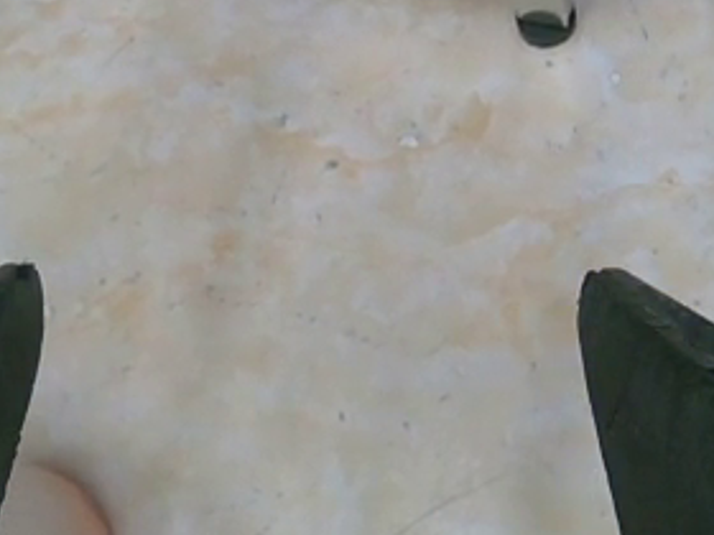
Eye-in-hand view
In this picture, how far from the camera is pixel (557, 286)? 36.9 centimetres
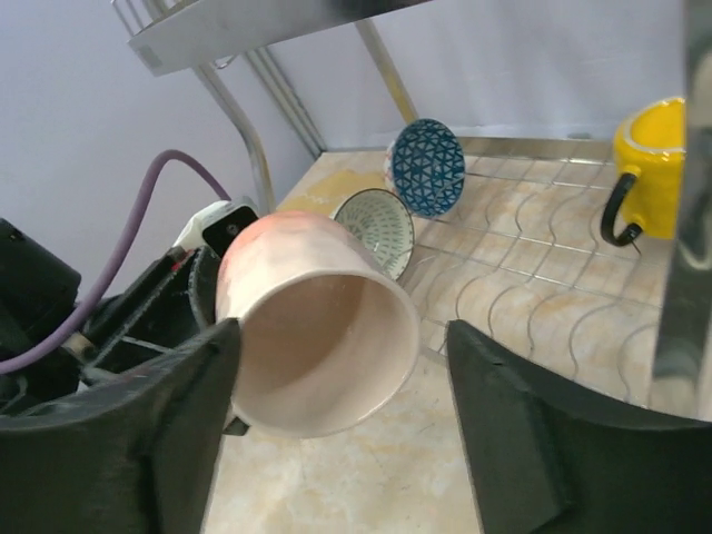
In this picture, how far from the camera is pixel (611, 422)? 6.6 centimetres
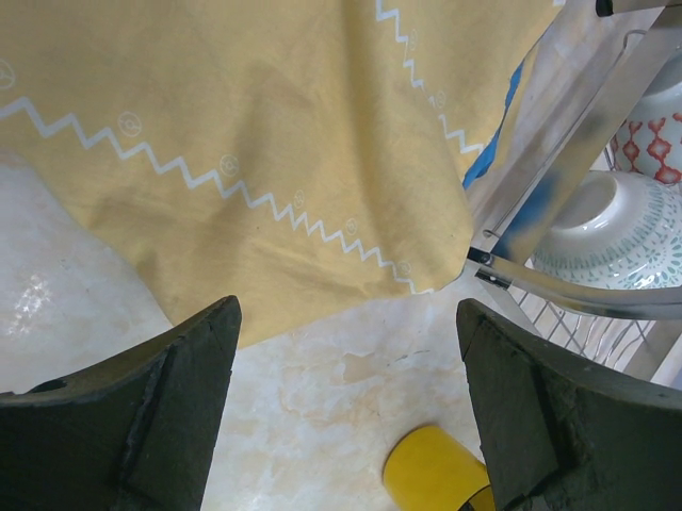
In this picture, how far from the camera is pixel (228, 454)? 30.0 centimetres
